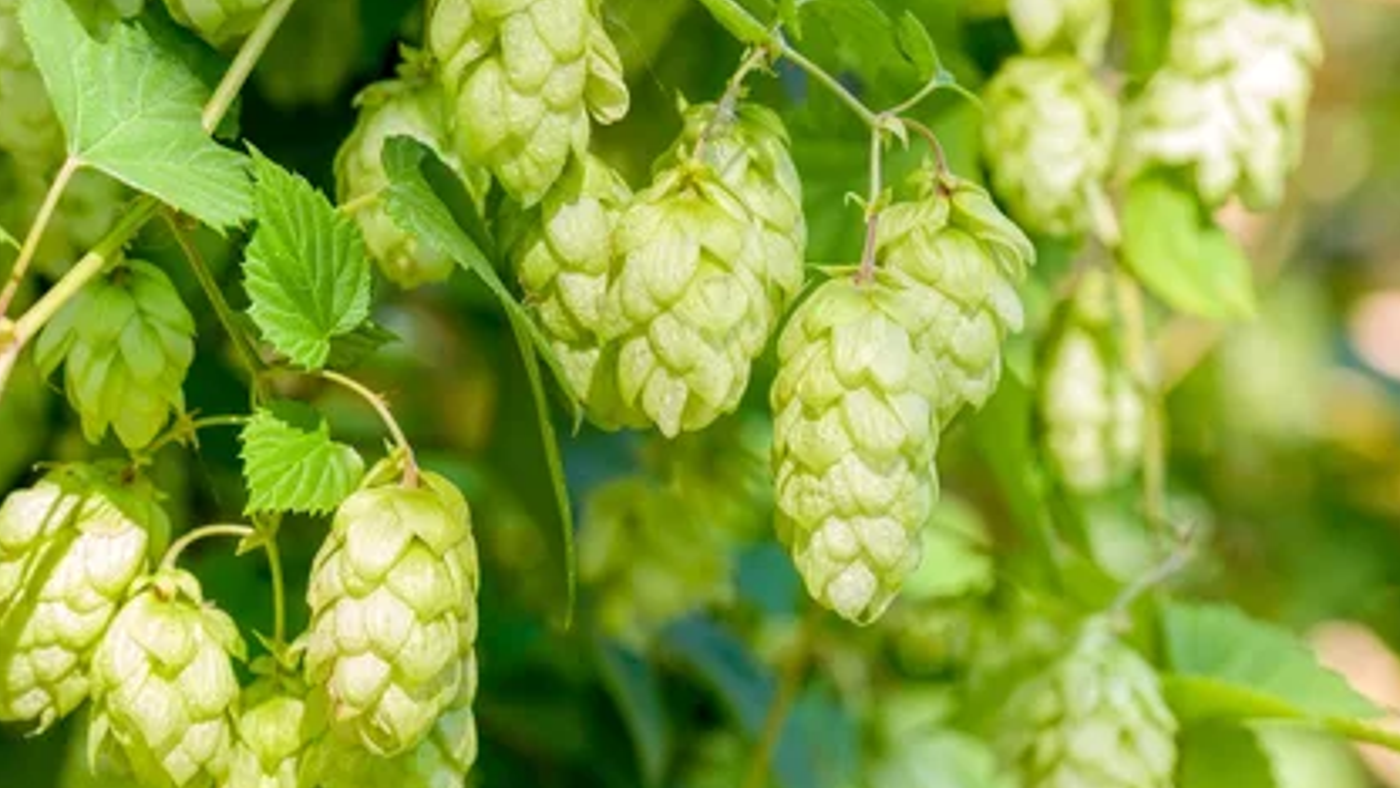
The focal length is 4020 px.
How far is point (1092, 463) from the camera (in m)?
0.648
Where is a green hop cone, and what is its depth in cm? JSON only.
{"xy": [853, 446], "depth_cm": 44.8}
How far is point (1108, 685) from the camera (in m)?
0.616
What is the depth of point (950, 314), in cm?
46.9
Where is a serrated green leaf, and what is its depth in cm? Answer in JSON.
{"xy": [136, 112], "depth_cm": 47.6}
